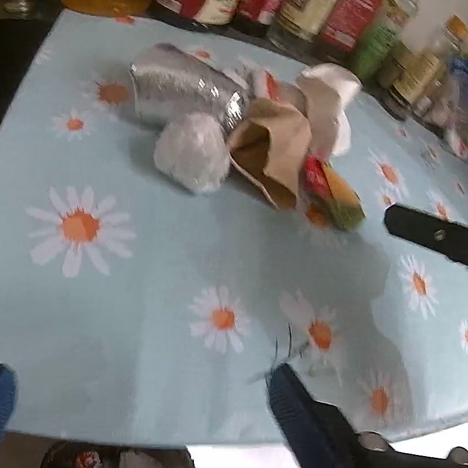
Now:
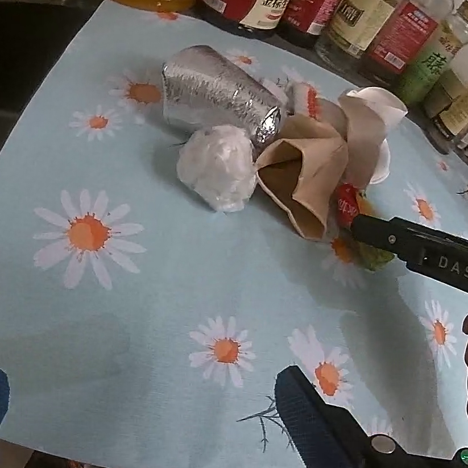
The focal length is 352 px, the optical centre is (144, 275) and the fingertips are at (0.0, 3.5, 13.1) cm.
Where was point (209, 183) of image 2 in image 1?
[186, 169]
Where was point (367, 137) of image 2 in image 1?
[326, 112]
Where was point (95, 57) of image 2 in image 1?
[63, 64]
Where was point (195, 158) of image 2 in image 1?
[171, 147]
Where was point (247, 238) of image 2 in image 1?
[227, 215]
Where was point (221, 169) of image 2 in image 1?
[197, 154]
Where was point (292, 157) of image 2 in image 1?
[259, 137]
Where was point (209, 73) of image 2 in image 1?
[174, 67]
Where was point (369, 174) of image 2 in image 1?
[332, 145]
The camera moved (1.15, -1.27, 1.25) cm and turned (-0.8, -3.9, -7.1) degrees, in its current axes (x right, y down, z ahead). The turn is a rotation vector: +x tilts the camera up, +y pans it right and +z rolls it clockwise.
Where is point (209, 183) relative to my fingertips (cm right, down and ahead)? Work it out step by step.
Same point in image 1: (186, 169)
Lens distortion: small
Without the rotation = (186, 169) rotated by (0.8, 3.9, 7.1) degrees = (224, 170)
Disparity in x = 224 − 209 = 15 px
Pixels from centre = 224 − 144 = 80 px
Depth = (focal length × move right − pixels from centre × move ahead) ÷ disparity = (352 × 1.15 − 80 × 1.25) ÷ 15 = (404.8 − 100) ÷ 15 = 304.8 ÷ 15 = 20.3 cm
Right of the camera ≈ 3.9 cm
Down from the camera ≈ -5.5 cm
Offset = (right, down, depth) − fingertips = (3.9, -5.5, 20.3) − (0.0, 3.5, 13.1) = (3.9, -9.0, 7.2) cm
If I closed now, would that point be between the fingertips? no
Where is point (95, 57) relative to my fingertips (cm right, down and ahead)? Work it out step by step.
Same point in image 1: (63, 64)
Lens distortion: too large to triangulate
Estimated depth ≈ 26.1 cm
Right of the camera ≈ -4.3 cm
Down from the camera ≈ -19.0 cm
Offset = (right, down, depth) − fingertips = (-4.3, -19.0, 26.1) − (0.0, 3.5, 13.1) = (-4.3, -22.5, 13.0) cm
If I closed now, would that point be between the fingertips? no
